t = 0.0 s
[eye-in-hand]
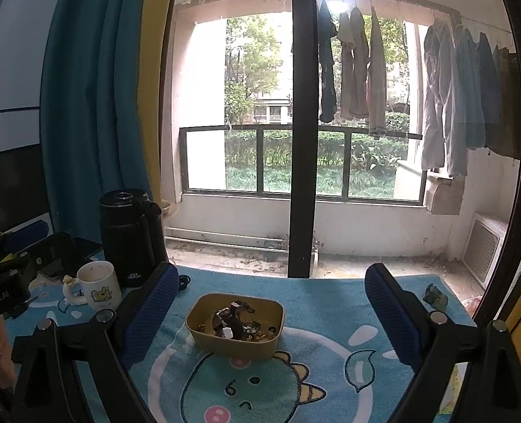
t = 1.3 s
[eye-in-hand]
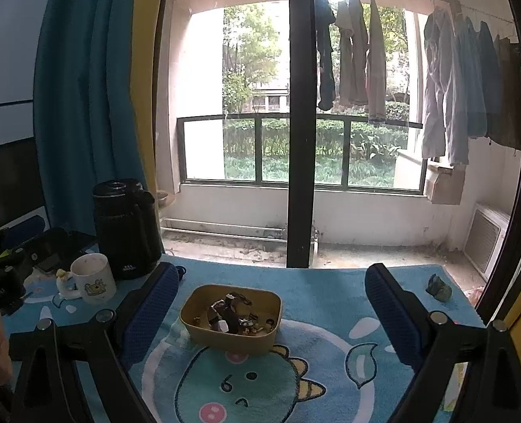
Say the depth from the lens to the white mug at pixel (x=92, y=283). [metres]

0.4

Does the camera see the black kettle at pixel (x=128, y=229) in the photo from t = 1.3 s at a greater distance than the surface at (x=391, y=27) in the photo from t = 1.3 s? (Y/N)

N

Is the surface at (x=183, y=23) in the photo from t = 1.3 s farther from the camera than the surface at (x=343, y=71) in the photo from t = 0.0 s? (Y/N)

Y

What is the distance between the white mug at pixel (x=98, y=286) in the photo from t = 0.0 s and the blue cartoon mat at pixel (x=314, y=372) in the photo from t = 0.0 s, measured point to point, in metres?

0.4

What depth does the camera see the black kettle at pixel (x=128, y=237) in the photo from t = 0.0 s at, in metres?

0.5

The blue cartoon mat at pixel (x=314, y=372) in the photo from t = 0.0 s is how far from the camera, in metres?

0.3

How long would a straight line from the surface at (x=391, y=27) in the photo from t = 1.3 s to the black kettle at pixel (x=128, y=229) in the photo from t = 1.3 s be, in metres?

2.2

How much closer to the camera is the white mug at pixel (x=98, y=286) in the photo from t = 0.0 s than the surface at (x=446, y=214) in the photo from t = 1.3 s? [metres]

1.3

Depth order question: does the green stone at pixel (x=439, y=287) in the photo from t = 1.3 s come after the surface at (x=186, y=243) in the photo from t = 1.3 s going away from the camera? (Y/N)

N

